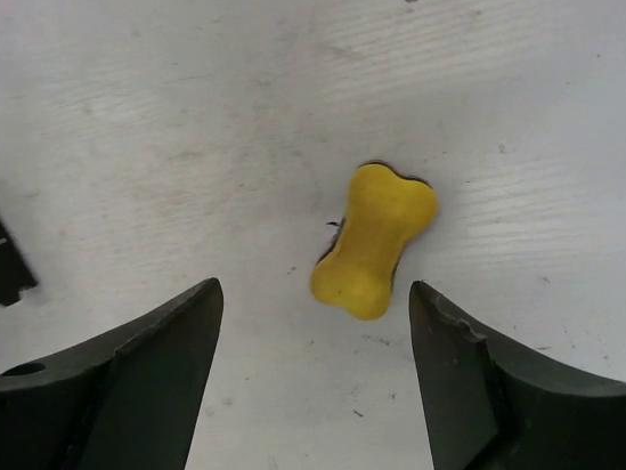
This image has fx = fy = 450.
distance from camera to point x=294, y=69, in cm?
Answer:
Approx. 20.5 cm
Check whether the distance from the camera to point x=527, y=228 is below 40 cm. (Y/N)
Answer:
Y
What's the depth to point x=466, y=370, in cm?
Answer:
Approx. 8.4 cm
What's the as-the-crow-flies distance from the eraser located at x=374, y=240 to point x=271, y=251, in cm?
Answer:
Approx. 6.0 cm
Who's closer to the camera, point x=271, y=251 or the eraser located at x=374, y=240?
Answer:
The eraser located at x=374, y=240
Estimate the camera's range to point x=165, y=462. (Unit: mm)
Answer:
Approx. 101 mm
